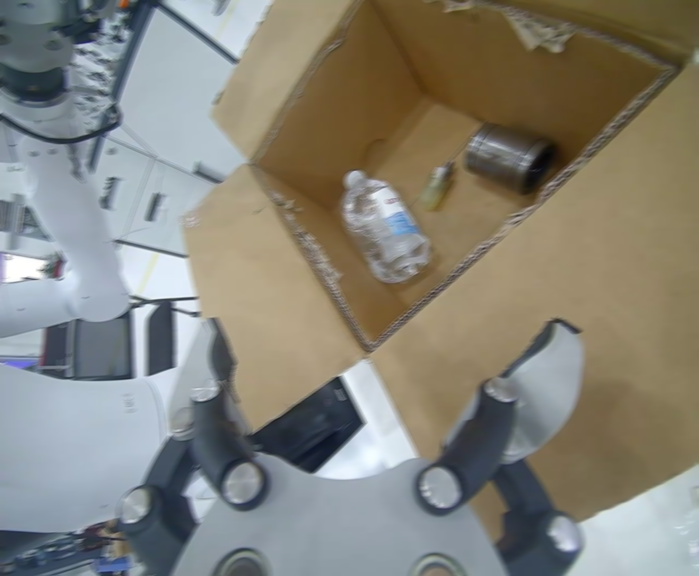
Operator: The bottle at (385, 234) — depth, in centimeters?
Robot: Looking through the camera, the bottle at (385, 234) is about 33.8 cm away.
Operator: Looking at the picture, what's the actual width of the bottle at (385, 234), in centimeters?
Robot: The span of the bottle at (385, 234) from edge to edge is 8.1 cm.
